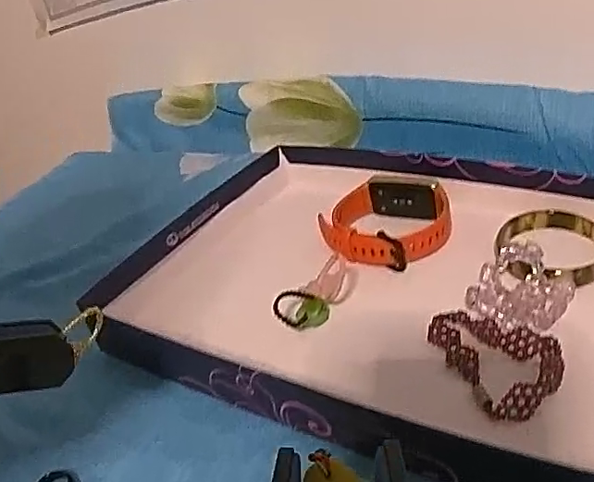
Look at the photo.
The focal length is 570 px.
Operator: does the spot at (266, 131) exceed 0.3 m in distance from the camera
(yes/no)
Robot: yes
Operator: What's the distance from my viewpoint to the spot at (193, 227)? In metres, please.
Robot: 0.336 m
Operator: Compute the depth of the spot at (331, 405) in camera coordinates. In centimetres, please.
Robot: 18.7 cm
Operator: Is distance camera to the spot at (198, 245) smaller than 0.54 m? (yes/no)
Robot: yes
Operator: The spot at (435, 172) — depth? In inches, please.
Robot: 13.0 in
